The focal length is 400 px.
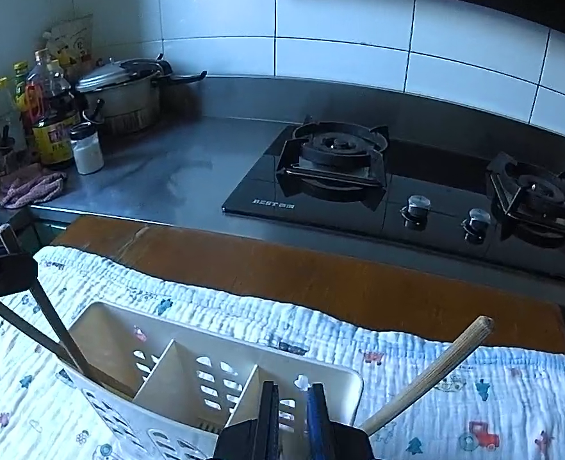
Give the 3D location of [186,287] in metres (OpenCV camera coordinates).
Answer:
(-0.119, 0.069, 0.476)

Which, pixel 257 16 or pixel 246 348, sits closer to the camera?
pixel 246 348

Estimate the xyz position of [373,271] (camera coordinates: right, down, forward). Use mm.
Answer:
(121, 53, 518)

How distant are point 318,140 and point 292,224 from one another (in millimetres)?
239

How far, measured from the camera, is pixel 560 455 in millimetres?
274

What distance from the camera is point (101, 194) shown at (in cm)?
71.8

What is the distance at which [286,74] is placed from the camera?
0.97 metres

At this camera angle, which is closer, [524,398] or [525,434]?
[525,434]

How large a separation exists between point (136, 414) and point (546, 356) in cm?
43.8

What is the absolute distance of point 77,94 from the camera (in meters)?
0.84

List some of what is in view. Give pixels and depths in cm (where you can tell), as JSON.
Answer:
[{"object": "lidded pot", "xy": [122, 101], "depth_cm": 89.2}, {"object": "white cloth", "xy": [481, 437], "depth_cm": 30.4}, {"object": "black gas hob", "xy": [417, 194]}, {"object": "white utensil holder", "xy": [135, 431], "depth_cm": 22.6}]

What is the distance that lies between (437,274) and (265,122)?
0.64 m

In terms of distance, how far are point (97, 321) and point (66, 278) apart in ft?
0.95

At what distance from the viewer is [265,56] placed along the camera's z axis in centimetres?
95.5

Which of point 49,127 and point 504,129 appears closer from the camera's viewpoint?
point 49,127

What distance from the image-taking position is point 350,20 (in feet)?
2.77

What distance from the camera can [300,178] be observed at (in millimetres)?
748

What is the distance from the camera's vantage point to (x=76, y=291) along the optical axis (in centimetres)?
47.3
